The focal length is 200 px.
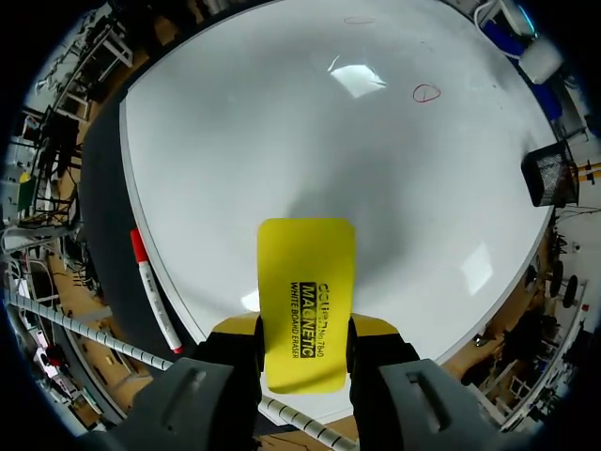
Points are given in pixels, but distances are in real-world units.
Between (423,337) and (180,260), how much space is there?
251mm

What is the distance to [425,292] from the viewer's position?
152 mm

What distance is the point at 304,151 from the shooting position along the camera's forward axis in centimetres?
15.7

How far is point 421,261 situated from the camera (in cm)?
15.2

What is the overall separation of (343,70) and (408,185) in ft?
0.451

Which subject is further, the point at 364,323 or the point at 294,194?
the point at 294,194

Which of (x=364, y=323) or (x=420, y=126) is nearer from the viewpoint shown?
(x=364, y=323)

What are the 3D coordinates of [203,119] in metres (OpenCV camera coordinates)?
(-0.106, -0.114, 0.162)

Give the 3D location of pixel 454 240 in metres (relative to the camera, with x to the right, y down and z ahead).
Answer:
(0.142, 0.010, 0.150)

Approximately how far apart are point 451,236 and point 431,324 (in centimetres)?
8.9

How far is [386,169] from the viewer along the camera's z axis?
15.4 cm

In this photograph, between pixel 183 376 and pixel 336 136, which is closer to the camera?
pixel 183 376

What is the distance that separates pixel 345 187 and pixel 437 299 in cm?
13.8

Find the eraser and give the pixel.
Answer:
(307,301)

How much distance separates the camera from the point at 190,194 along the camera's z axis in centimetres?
16.1

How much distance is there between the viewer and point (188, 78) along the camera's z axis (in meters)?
0.164

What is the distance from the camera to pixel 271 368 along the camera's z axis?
0.086m

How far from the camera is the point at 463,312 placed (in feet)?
0.490
